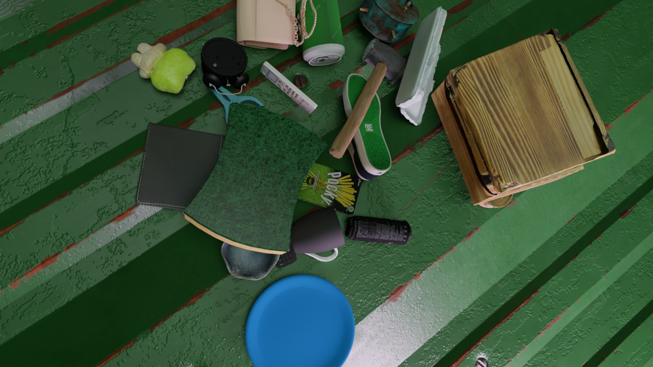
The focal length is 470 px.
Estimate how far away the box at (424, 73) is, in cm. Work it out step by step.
Edges: (441, 7), (406, 119)
True size parallel to the image plane ≈ 24.9 cm
Apparent size = √((441 - 406)² + (119 - 7)²) = 117 px
Depth = focal length · true size / apparent size = 470 · 24.9 / 117 = 100.0 cm
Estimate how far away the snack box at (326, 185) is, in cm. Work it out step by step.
Edges: (303, 180), (357, 197)
True size parallel to the image plane ≈ 11.8 cm
Apparent size = √((357 - 303)² + (197 - 180)²) = 57 px
Depth = focal length · true size / apparent size = 470 · 11.8 / 57 = 97.3 cm
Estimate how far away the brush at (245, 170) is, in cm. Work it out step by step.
Edges: (282, 115), (230, 244)
True size parallel to the image plane ≈ 26.1 cm
Apparent size = √((282 - 230)² + (244 - 115)²) = 139 px
Depth = focal length · true size / apparent size = 470 · 26.1 / 139 = 88.3 cm
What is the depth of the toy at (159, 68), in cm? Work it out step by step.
Edges: (137, 46), (186, 80)
True size parallel to the image plane ≈ 11.4 cm
Apparent size = √((186 - 137)² + (80 - 46)²) = 60 px
Depth = focal length · true size / apparent size = 470 · 11.4 / 60 = 89.3 cm
